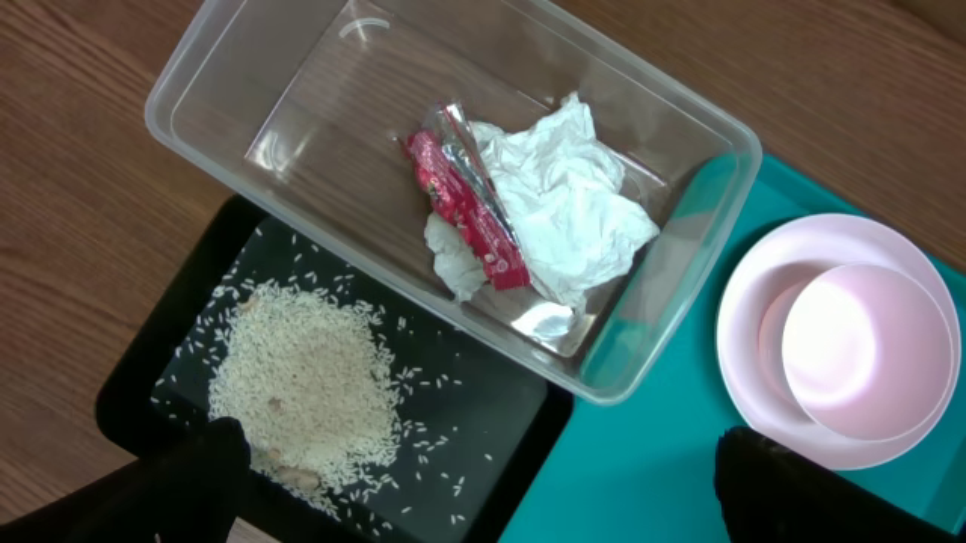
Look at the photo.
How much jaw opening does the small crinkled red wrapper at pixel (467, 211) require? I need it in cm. 4.0 cm
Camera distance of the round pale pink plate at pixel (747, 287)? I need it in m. 0.368 m
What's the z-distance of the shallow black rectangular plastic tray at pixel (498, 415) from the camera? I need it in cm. 36.2 cm
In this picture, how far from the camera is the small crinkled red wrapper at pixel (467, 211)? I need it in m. 0.324 m
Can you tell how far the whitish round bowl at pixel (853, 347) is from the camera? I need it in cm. 37.2 cm
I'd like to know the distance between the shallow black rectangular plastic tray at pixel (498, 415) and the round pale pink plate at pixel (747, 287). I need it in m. 0.210 m
